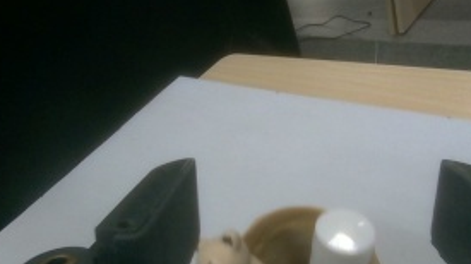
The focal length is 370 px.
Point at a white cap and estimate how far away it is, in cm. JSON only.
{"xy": [345, 239], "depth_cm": 15.8}
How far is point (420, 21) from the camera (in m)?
1.754
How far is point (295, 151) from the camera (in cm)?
36.0
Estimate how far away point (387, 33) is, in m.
1.767
